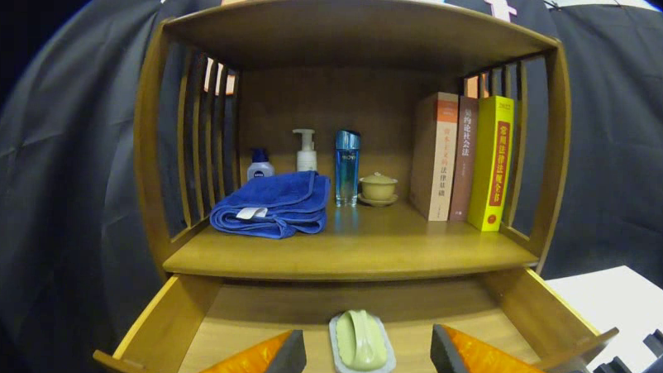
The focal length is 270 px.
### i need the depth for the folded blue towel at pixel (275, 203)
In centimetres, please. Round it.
approximately 43 centimetres

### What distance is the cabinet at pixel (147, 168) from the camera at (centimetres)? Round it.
approximately 30 centimetres

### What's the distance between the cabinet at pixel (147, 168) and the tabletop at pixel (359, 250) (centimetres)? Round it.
approximately 32 centimetres

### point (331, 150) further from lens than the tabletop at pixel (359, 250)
yep

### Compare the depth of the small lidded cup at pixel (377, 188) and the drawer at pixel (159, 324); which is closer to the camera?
the drawer

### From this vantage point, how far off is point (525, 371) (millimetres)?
approximately 60 millimetres

